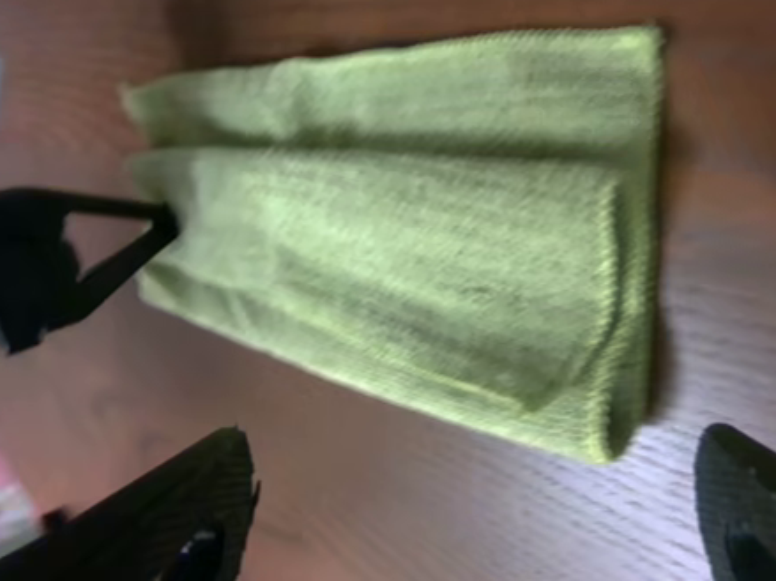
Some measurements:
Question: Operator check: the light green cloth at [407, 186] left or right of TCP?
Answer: left

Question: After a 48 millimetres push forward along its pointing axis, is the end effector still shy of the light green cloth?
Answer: yes

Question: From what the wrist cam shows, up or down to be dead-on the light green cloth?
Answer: up

